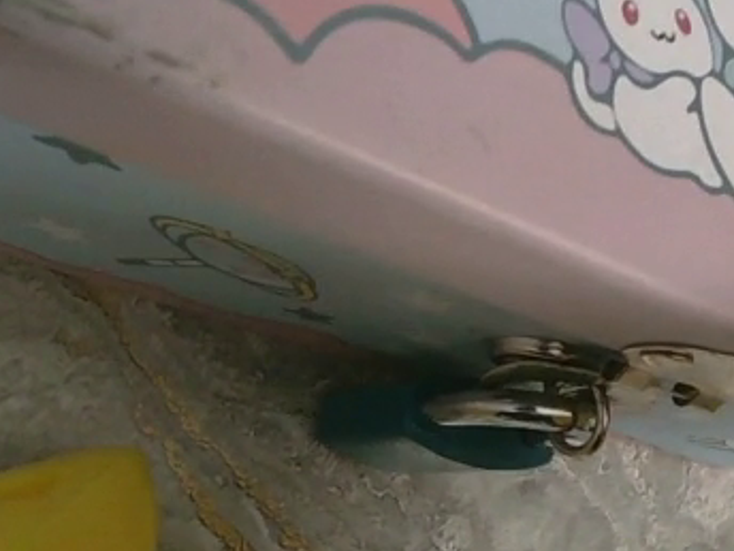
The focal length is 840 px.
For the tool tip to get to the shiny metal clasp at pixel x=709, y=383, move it 2.4 cm right, 1.6 cm up and 0.0 cm forward.
